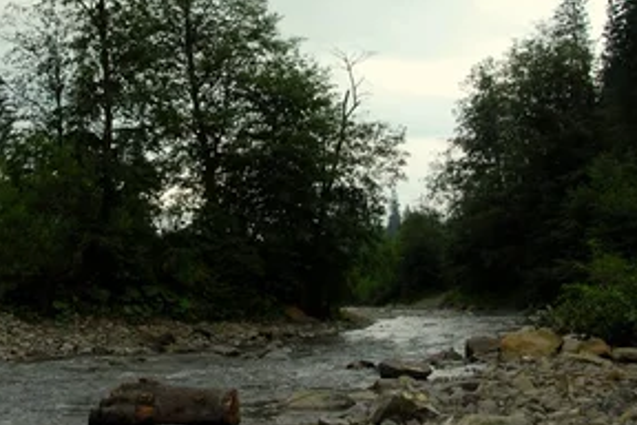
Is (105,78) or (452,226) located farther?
(452,226)

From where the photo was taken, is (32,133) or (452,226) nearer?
(32,133)

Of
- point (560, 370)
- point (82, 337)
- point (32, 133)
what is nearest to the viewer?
point (560, 370)

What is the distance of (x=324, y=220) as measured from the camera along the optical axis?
3305 cm

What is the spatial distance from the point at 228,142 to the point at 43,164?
864 centimetres

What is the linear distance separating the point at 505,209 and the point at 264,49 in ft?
65.4

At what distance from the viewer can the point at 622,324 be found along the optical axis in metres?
16.4

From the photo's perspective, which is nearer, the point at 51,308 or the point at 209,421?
the point at 209,421

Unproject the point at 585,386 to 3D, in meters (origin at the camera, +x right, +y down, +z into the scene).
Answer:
(3.26, 2.11, 11.07)

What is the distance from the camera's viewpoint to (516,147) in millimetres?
47128

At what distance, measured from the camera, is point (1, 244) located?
73.1 ft

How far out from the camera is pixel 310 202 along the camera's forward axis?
106ft

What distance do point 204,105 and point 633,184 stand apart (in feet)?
61.4

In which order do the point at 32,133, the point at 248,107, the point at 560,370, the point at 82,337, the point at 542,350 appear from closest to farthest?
the point at 560,370, the point at 542,350, the point at 82,337, the point at 32,133, the point at 248,107

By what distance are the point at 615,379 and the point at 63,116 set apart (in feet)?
63.2

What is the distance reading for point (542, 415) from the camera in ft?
29.7

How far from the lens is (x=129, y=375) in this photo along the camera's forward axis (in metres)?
14.7

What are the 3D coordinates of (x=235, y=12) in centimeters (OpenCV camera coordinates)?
(-295, -712, 3080)

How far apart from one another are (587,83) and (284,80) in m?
22.5

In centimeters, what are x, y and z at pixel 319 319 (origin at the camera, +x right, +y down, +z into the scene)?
(3, 388, 3265)

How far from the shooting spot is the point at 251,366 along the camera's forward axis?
16851mm

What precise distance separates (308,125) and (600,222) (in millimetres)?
12524

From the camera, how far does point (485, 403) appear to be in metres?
10.3
